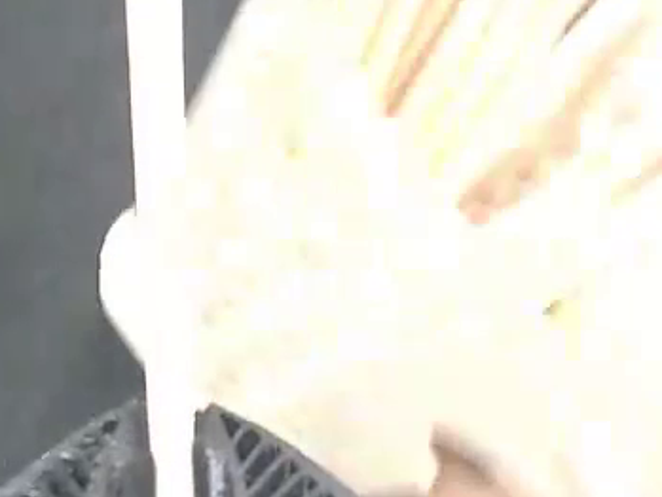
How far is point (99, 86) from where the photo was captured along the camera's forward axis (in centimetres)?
28.3

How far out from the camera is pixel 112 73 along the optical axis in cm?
28.6

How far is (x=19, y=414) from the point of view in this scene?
24.1 cm

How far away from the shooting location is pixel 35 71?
0.901ft

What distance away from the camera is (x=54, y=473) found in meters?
0.10

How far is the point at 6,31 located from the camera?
27.5 cm

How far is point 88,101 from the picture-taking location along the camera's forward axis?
0.28 meters

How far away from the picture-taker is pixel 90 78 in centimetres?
28.2

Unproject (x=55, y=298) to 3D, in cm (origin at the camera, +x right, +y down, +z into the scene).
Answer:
(-8.4, 1.5, 25.6)

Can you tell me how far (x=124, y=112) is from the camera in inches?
11.19
